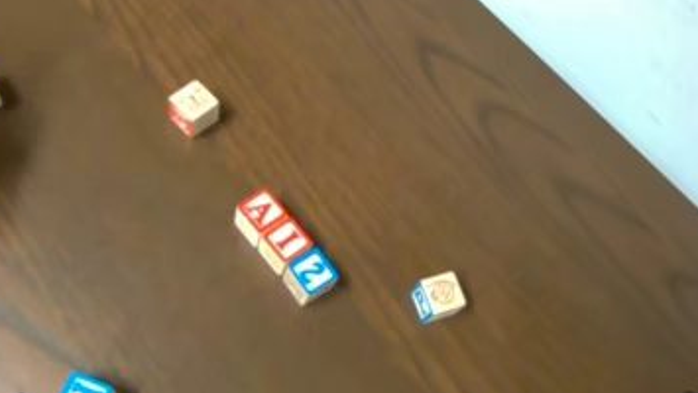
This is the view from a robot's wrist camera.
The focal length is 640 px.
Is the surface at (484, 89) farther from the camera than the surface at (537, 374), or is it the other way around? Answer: the surface at (484, 89)
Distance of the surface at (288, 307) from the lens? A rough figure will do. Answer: roughly 51 centimetres
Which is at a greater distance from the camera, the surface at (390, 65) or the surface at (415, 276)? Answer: the surface at (390, 65)
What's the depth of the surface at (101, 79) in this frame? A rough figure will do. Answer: roughly 56 centimetres
